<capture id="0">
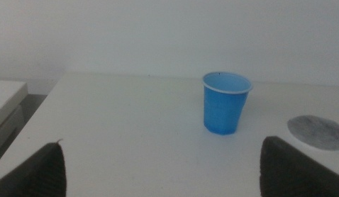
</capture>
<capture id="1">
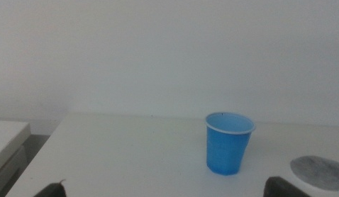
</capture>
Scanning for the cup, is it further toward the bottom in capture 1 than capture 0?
Yes
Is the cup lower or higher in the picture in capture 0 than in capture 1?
Higher
